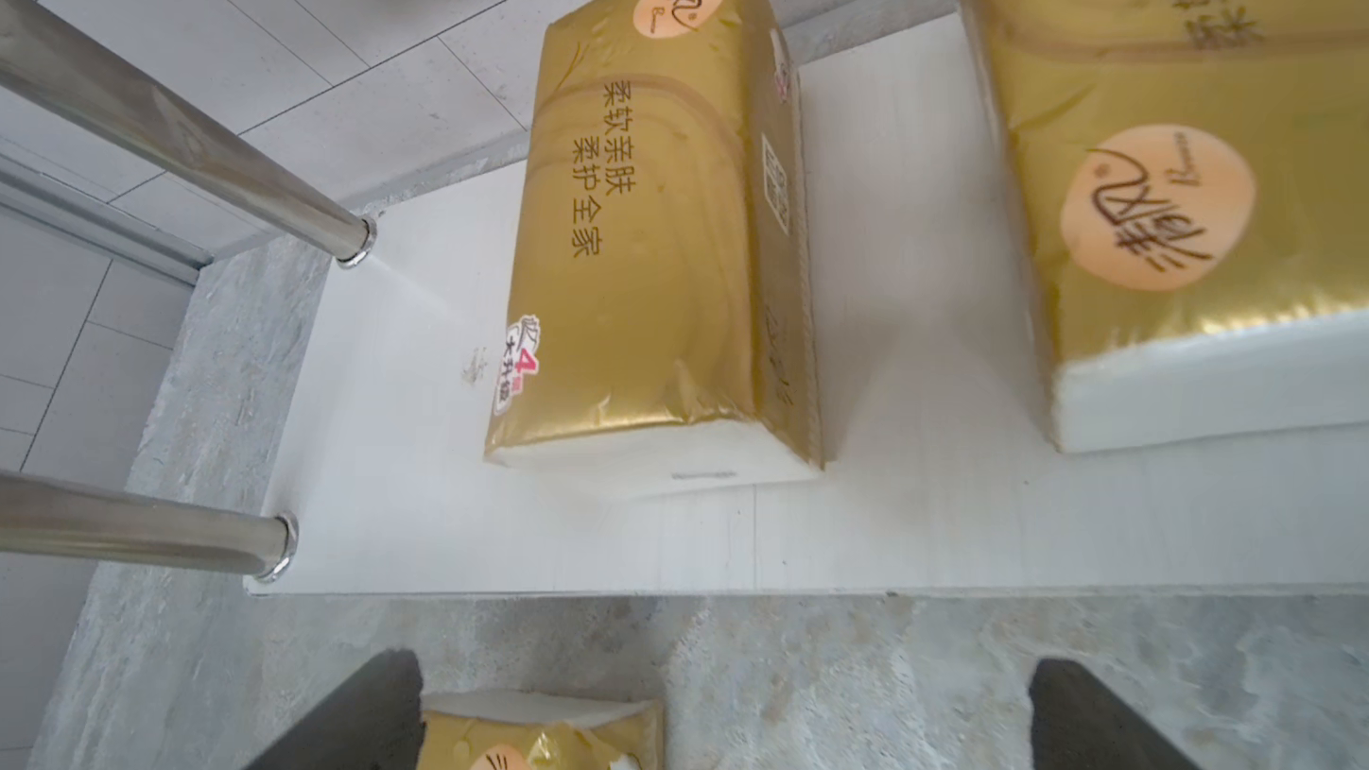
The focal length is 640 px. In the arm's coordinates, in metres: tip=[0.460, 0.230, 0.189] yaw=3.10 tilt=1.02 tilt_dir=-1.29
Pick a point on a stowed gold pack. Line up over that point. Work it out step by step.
Stowed gold pack: at (657, 387)
Where the gripper would land: (934, 679)
Gap right in the image ~ -0.035 m
Gap up in the image ~ 0.062 m
Image right, in the arm's axes = (cos(yaw), sin(yaw)) = (cos(3.10), sin(3.10)) = (-0.999, 0.042)
Image up, in the arm's axes = (-sin(yaw), cos(yaw)) = (-0.042, -0.999)
Move = gap right * image right + gap up * image up = -0.035 * (-0.999, 0.042) + 0.062 * (-0.042, -0.999) = (0.032, -0.063) m
New position = tip + move = (0.460, 0.230) + (0.032, -0.063) = (0.492, 0.167) m
Length of the move = sqrt(0.032**2 + (-0.063)**2) = 0.071 m
Already lined up (within 0.02 m)? 0.071 >= 0.02, so no
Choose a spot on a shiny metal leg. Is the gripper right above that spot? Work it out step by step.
Shiny metal leg: at (172, 540)
Where the gripper would land: (934, 679)
Gap right in the image ~ -0.288 m
Gap up in the image ~ 0.045 m
Image right, in the arm's axes = (cos(yaw), sin(yaw)) = (cos(3.10), sin(3.10)) = (-0.999, 0.042)
Image up, in the arm's axes = (-sin(yaw), cos(yaw)) = (-0.042, -0.999)
Move = gap right * image right + gap up * image up = -0.288 * (-0.999, 0.042) + 0.045 * (-0.042, -0.999) = (0.286, -0.057) m
New position = tip + move = (0.460, 0.230) + (0.286, -0.057) = (0.746, 0.173) m
Length of the move = sqrt(0.286**2 + (-0.057)**2) = 0.292 m
Lined up (within 0.02 m)? 0.292 >= 0.02, so no
